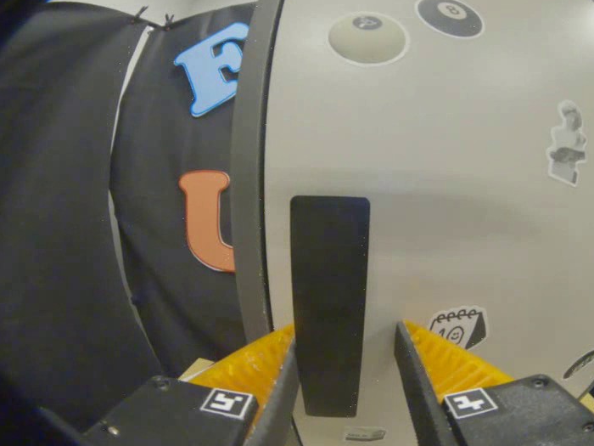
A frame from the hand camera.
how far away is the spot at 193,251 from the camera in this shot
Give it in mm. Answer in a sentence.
The camera is separated from the spot at 193,251 by 648 millimeters.
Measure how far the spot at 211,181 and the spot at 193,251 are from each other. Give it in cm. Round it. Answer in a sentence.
The vector from the spot at 211,181 to the spot at 193,251 has a length of 20 centimeters.
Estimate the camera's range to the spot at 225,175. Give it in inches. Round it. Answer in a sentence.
The spot at 225,175 is at a depth of 24 inches.
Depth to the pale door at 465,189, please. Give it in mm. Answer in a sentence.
The estimated depth of the pale door at 465,189 from the camera is 128 millimeters.
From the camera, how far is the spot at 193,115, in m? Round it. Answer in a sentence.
From the viewpoint of this photo, the spot at 193,115 is 0.64 meters away.
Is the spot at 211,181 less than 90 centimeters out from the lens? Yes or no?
yes
